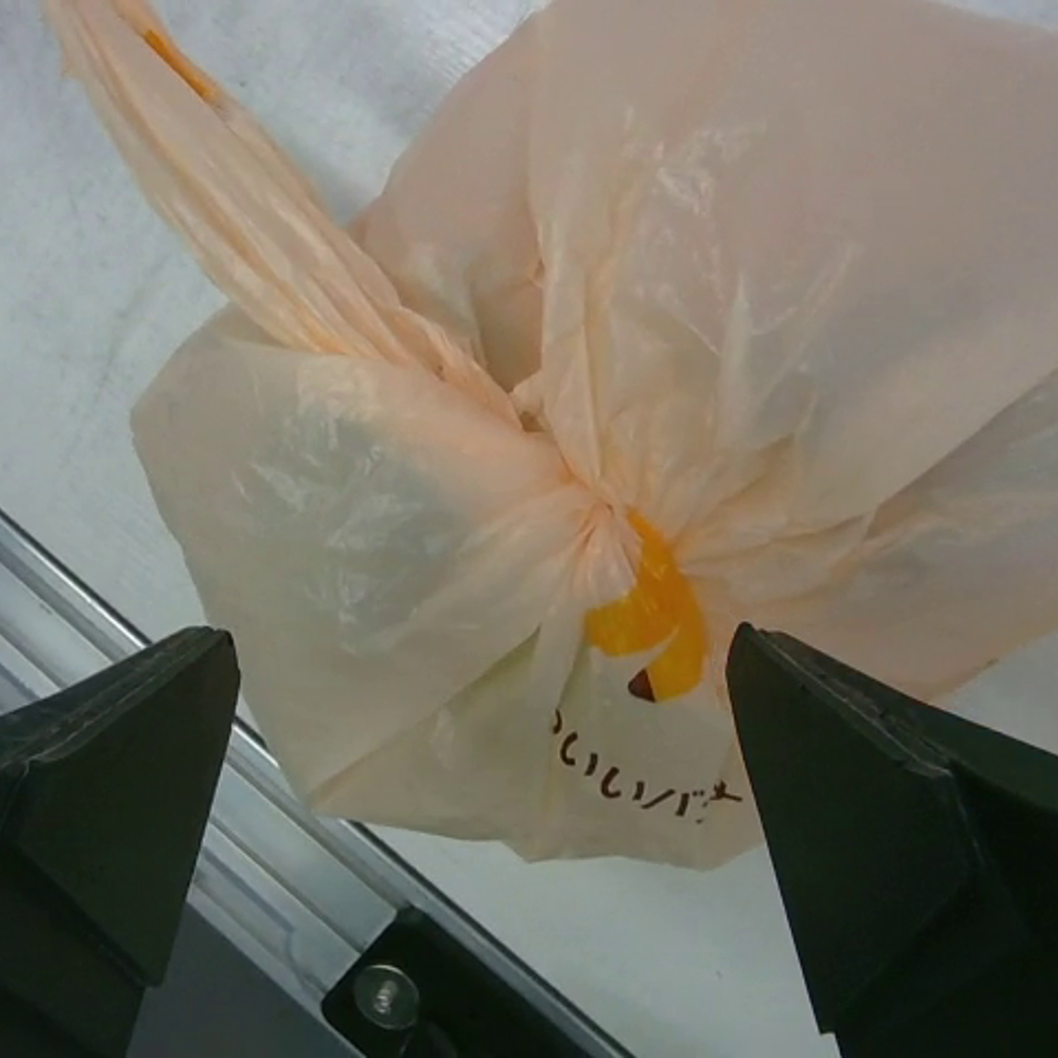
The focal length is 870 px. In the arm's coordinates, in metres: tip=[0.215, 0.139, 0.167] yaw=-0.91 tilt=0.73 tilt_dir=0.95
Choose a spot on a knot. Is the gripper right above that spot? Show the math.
Knot: at (602, 541)
Where the gripper would land: (510, 585)
Gap right in the picture ≈ 0.019 m
Gap up in the picture ≈ 0.009 m
Picture right, in the arm's axes = (cos(yaw), sin(yaw)) = (cos(-0.91), sin(-0.91)) = (0.614, -0.790)
Picture up, in the arm's axes = (-sin(yaw), cos(yaw)) = (0.790, 0.614)
Move = gap right × picture right + gap up × picture up = 0.019 × (0.614, -0.790) + 0.009 × (0.790, 0.614) = (0.019, -0.009) m
New position = tip + move = (0.215, 0.139) + (0.019, -0.009) = (0.234, 0.130) m
Length of the move = √(0.019² + (-0.009)²) = 0.021 m
Lined up (within 0.02 m)? 0.021 ≥ 0.02, so no
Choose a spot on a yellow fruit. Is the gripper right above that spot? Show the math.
Yellow fruit: at (653, 629)
Where the gripper would land: (510, 585)
Gap right in the picture ≈ 0.030 m
Gap up in the picture ≈ -0.009 m
Picture right, in the arm's axes = (cos(yaw), sin(yaw)) = (cos(-0.91), sin(-0.91)) = (0.614, -0.790)
Picture up, in the arm's axes = (-sin(yaw), cos(yaw)) = (0.790, 0.614)
Move = gap right × picture right + gap up × picture up = 0.030 × (0.614, -0.790) + (-0.009) × (0.790, 0.614) = (0.011, -0.029) m
New position = tip + move = (0.215, 0.139) + (0.011, -0.029) = (0.226, 0.110) m
Length of the move = √(0.011² + (-0.029)²) = 0.031 m
Lined up (within 0.02 m)? 0.031 ≥ 0.02, so no
